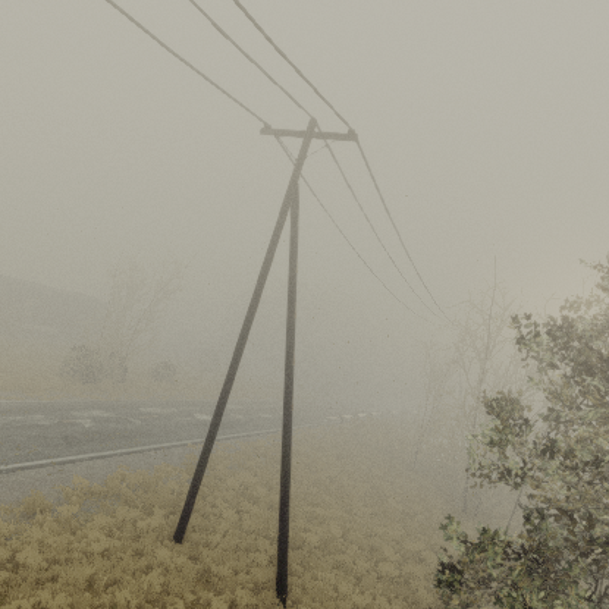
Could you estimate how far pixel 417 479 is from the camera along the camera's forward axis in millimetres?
27874

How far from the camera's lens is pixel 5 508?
38.1 feet

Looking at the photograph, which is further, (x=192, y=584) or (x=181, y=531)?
(x=181, y=531)

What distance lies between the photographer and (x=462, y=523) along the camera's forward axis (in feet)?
72.1

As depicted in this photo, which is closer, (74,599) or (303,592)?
(74,599)

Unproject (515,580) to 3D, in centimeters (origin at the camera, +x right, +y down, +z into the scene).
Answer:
(358, 474, 779)

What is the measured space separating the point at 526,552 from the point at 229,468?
15.8 meters

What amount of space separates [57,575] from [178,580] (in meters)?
2.76

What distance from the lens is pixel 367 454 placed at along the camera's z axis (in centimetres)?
3206

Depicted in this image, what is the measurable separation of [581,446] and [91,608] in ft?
34.2

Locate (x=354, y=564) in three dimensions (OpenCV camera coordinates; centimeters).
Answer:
(166, 874, 1488)

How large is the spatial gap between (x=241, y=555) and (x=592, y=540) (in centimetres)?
876

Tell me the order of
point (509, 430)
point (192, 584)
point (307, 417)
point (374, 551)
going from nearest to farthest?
1. point (509, 430)
2. point (192, 584)
3. point (374, 551)
4. point (307, 417)

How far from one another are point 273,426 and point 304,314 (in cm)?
3336

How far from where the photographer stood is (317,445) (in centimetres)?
3085

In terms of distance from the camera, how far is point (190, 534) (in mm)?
13059

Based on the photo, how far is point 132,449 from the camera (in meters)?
19.3

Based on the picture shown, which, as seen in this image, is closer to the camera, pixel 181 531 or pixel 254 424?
pixel 181 531

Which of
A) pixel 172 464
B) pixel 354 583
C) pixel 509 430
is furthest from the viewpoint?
pixel 172 464
